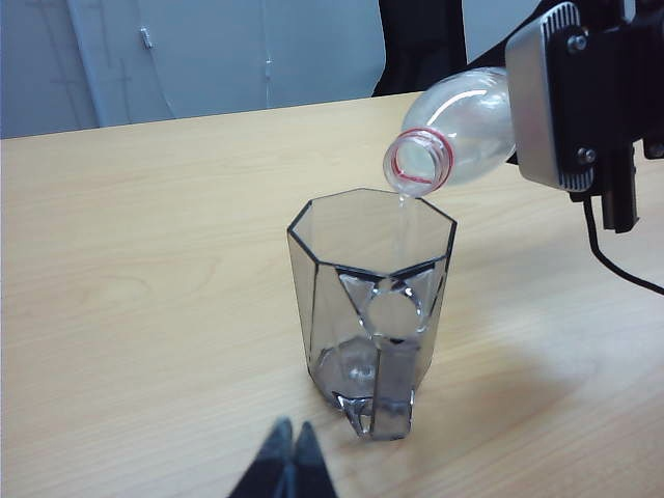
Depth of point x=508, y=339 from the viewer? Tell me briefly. 308mm.
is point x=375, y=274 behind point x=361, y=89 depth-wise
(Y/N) N.
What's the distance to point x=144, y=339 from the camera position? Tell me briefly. Roughly 306mm from the viewpoint.
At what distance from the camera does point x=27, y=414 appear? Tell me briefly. 257mm, roughly.
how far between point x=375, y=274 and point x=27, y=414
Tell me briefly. I'd say 211mm.
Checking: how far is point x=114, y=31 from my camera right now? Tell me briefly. It's about 1551mm away.
